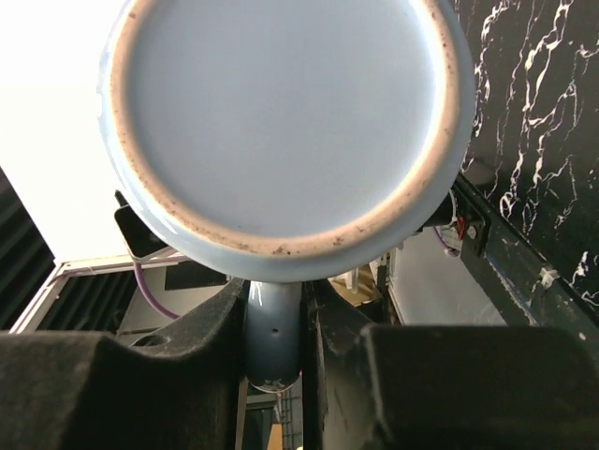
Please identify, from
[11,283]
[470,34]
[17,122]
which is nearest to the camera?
[470,34]

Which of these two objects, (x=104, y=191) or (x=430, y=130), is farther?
(x=104, y=191)

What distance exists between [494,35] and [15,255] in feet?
9.951

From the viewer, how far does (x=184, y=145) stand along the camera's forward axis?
99 mm

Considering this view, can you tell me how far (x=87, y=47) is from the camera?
27.14 inches

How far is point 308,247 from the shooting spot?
9.1cm

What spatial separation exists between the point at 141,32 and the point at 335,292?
0.299 ft

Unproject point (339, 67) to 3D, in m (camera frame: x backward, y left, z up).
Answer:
(-0.100, -0.011, 0.044)

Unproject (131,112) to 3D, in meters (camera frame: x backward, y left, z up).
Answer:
(-0.098, 0.045, 0.031)

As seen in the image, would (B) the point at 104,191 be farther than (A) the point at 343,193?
Yes

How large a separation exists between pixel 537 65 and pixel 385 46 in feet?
1.237

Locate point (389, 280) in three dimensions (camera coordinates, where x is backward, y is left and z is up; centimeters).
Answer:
(-117.7, -28.6, -16.7)

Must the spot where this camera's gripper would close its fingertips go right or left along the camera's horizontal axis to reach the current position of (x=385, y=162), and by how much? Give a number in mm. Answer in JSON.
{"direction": "right", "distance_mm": 30}

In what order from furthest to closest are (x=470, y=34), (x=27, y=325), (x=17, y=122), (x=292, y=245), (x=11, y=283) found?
(x=11, y=283)
(x=27, y=325)
(x=17, y=122)
(x=470, y=34)
(x=292, y=245)

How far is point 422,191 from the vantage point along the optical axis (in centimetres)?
9.3

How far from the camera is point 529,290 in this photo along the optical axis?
43.8 cm

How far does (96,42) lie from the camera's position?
68.5 cm

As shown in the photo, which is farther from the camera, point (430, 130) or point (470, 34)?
point (470, 34)

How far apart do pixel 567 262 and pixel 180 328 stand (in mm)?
411

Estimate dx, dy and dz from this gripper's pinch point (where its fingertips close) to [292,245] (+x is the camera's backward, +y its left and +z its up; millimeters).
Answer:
(58, -6, 13)

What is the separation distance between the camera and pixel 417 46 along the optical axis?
9.8 centimetres

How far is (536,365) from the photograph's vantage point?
0.106 feet

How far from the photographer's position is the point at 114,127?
0.096 meters

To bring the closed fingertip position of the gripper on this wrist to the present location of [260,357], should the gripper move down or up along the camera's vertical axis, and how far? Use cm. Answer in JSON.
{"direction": "down", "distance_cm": 2.0}

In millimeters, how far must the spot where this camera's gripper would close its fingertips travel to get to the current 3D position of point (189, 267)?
981

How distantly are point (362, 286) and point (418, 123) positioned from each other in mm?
1664
